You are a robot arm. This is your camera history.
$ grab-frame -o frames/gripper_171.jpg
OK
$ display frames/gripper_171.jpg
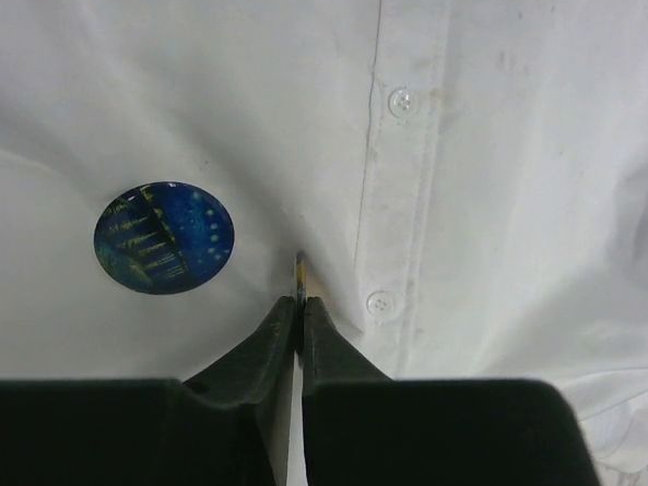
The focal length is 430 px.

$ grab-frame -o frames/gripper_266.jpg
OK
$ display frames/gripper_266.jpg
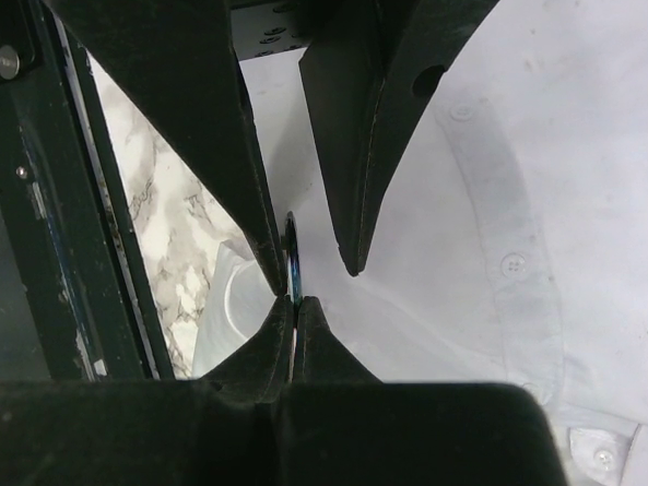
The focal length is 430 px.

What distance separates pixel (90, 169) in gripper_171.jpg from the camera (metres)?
Roughly 0.140 metres from the viewpoint.

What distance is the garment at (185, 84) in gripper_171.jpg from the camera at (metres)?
It's roughly 0.141 metres from the lens.

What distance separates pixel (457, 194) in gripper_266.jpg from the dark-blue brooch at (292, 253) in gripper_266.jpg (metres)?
Roughly 0.158 metres.

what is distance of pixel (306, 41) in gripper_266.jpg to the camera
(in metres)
About 0.132 metres.

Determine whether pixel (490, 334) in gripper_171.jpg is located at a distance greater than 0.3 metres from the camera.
no

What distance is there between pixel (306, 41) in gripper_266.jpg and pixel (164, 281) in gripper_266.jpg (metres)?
Looks like 0.294 metres.

